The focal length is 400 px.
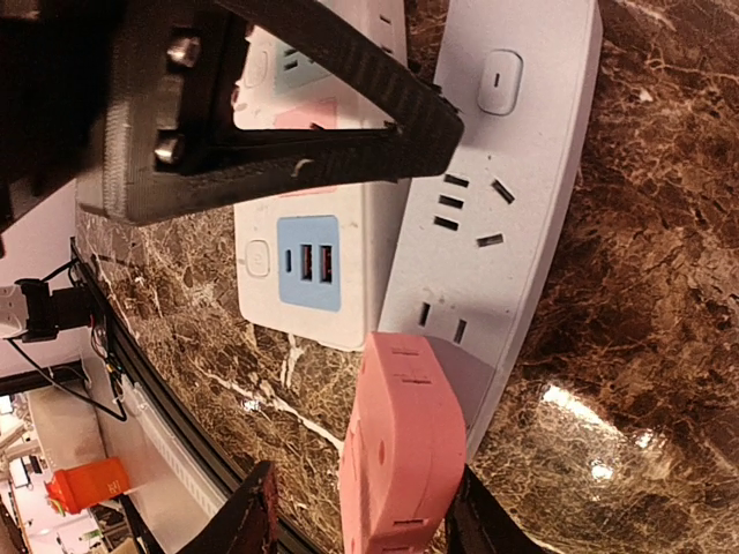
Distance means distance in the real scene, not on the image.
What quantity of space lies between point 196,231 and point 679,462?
0.958 ft

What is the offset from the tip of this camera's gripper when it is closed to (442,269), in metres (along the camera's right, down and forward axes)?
(0.024, -0.054, 0.019)

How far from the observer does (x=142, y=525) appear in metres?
0.640

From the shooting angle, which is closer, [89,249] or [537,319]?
[537,319]

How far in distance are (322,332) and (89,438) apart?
0.832 meters

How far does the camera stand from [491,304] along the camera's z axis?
0.342 ft

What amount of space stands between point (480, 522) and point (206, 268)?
0.238 metres

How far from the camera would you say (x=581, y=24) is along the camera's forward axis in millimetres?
75

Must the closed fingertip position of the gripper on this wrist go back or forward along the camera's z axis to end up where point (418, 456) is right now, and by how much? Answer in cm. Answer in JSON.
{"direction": "back", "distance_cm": 1.9}

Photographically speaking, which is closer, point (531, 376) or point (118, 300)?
point (531, 376)

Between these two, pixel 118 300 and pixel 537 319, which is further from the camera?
pixel 118 300

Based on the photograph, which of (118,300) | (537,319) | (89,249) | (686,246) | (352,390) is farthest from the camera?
(89,249)

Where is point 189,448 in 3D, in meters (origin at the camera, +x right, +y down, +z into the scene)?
(-0.164, 0.166, 0.337)

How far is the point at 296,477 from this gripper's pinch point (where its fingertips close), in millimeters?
157

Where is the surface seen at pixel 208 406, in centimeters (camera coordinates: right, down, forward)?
(-12.0, 10.3, 28.9)

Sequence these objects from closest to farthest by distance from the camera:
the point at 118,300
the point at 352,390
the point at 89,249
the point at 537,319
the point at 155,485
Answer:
the point at 537,319
the point at 352,390
the point at 118,300
the point at 155,485
the point at 89,249

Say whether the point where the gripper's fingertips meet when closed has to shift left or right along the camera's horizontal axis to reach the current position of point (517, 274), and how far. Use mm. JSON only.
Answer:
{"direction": "right", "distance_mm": 41}

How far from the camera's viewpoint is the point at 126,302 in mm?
398

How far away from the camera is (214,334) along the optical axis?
262 mm

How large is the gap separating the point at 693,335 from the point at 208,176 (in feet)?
0.456

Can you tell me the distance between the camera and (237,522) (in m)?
0.064

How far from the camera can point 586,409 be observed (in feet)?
0.373

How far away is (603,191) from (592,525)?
0.122 metres

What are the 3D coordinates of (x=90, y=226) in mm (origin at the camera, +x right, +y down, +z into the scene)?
(-401, -76, 495)

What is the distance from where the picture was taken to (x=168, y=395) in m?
0.351

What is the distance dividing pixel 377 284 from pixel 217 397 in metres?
0.204

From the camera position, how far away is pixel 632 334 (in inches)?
4.01
